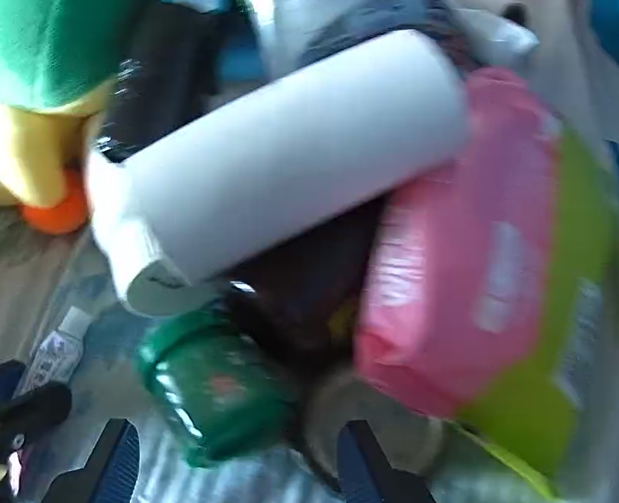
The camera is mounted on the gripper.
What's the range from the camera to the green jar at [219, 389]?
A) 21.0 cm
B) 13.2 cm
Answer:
B
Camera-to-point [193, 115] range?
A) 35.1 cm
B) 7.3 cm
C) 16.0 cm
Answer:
C
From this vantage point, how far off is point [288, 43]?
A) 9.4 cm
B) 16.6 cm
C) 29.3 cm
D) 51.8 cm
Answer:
B
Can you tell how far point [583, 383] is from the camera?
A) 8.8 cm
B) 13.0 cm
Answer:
B
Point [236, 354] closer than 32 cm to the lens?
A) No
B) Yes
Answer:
B
